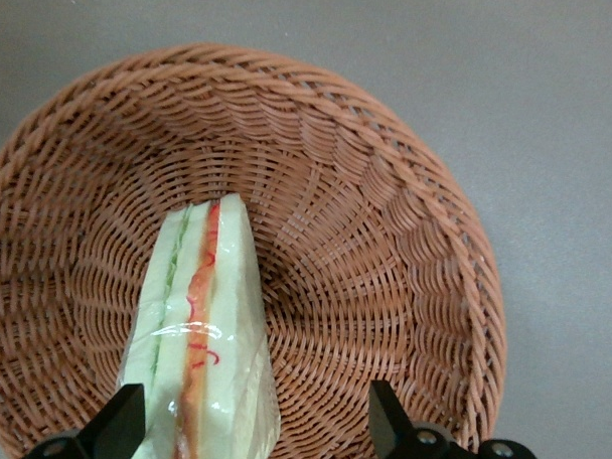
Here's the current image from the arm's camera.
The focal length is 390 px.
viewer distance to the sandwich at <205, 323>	16.8cm
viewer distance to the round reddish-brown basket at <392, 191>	19.4cm
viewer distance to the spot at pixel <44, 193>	22.0cm
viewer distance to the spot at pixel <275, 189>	22.4cm
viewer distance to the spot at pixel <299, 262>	22.5cm
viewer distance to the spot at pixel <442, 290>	19.3cm
